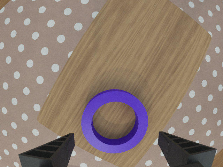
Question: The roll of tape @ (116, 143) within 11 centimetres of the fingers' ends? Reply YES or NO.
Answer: YES

